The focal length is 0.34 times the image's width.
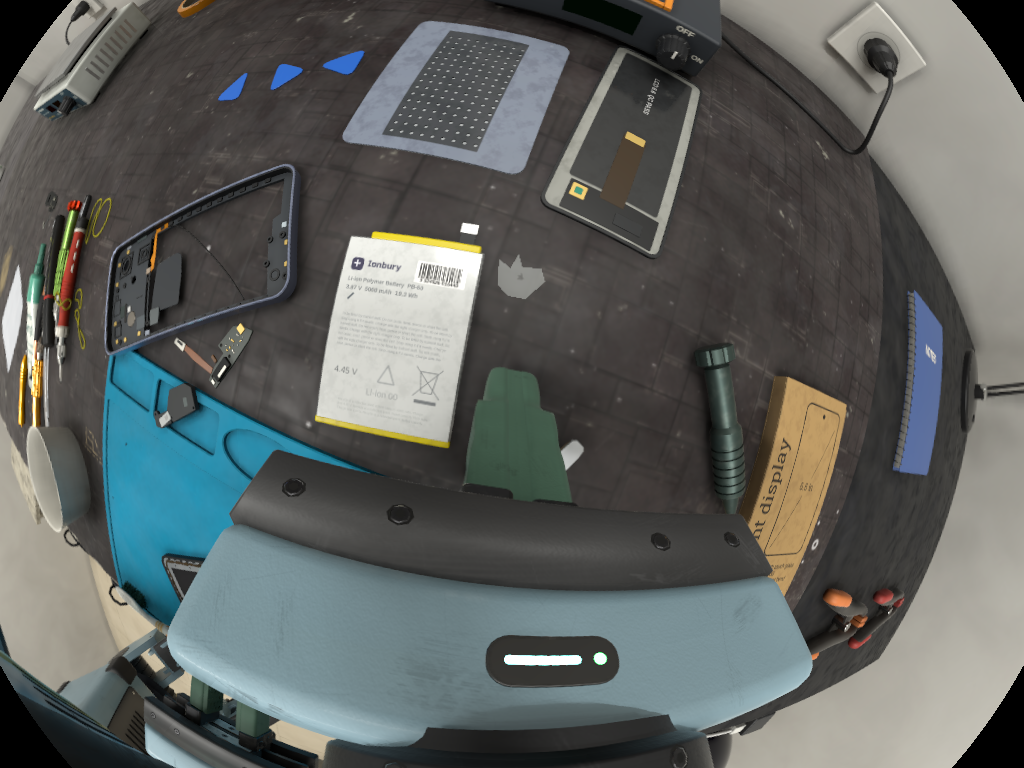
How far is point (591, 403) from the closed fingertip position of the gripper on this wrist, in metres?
0.041

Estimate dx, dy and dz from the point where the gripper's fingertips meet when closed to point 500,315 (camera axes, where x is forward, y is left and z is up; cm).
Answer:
(0.6, 0.4, 3.4)

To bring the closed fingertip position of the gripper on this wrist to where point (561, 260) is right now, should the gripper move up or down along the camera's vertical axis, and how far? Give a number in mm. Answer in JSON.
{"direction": "up", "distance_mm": 61}

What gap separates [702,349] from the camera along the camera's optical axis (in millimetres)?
157

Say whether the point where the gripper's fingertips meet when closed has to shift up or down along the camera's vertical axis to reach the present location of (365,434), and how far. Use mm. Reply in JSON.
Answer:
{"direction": "down", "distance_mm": 21}

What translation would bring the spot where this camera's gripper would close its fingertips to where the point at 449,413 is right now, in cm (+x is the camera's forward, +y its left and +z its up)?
(0.1, 2.6, -1.1)

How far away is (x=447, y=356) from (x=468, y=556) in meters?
0.110

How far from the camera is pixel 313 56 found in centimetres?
13.7

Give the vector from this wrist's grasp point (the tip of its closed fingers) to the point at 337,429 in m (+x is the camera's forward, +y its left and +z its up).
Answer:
(0.000, 0.082, -0.019)

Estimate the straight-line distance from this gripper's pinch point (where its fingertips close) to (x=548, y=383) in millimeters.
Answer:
20

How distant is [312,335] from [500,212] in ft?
0.355

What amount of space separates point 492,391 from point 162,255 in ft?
0.764

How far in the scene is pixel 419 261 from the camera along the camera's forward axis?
149 mm

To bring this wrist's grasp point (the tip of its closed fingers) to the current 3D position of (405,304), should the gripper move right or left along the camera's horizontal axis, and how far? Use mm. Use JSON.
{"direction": "left", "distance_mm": 46}

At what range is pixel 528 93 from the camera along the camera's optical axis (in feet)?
0.500

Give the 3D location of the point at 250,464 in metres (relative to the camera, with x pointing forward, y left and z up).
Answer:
(0.147, 0.138, -0.043)

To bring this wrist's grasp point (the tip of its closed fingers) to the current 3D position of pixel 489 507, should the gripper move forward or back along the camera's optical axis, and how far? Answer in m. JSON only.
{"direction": "back", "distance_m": 0.090}

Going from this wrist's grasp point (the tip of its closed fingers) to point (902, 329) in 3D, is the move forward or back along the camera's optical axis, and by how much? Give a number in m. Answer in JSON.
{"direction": "forward", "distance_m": 0.059}

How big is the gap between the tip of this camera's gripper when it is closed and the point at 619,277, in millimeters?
78

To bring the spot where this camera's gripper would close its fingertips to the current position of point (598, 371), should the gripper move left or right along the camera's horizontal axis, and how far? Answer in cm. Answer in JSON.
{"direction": "right", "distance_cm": 4.2}
